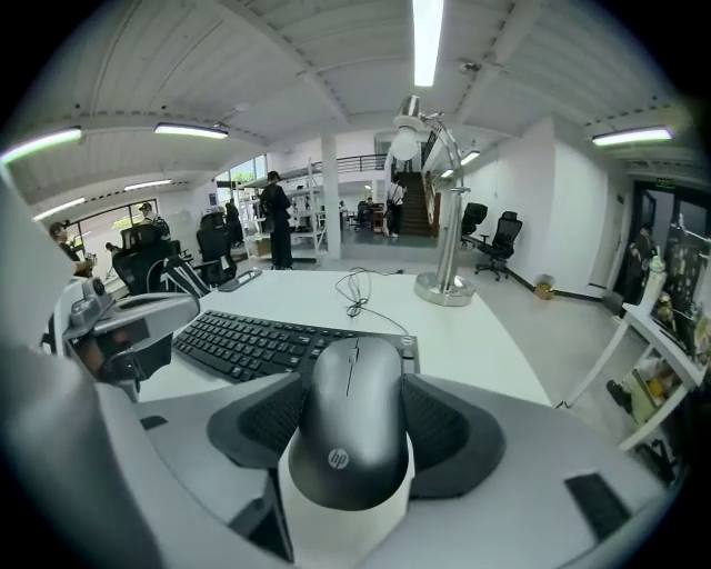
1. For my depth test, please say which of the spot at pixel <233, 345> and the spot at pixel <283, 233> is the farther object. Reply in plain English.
The more distant is the spot at pixel <283, 233>.
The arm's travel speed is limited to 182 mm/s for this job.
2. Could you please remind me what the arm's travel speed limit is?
182 mm/s
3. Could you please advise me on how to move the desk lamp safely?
Please hold it by its metal stand, keep it upright and avoid touching or knocking the exposed bulb.
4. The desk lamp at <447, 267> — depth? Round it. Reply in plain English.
I'd say 35 cm.
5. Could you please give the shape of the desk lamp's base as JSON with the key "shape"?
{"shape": "round"}
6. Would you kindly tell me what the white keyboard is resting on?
The keyboard is actually black, and it is resting on a white table.
